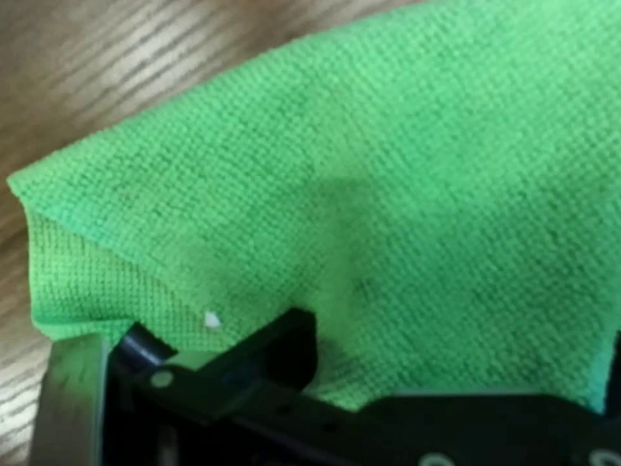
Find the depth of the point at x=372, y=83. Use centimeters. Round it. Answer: about 11 cm
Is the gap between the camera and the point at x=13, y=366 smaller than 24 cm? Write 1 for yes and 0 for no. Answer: 1
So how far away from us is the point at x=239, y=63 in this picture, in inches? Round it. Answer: about 5 in
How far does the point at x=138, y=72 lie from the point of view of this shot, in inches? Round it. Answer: about 5 in
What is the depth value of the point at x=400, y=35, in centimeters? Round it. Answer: about 11 cm
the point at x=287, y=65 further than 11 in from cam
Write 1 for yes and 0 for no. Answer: 0
